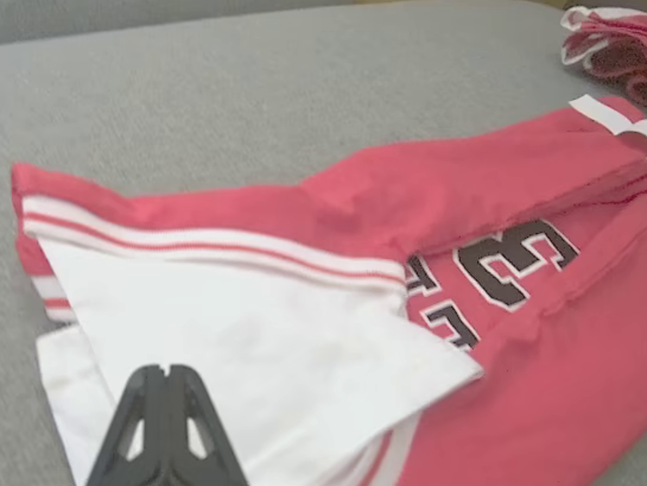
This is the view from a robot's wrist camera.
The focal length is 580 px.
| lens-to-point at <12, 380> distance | 0.181 meters |
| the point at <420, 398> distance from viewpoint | 0.207 meters |
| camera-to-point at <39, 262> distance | 0.186 meters |
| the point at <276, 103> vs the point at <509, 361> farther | the point at <276, 103> |
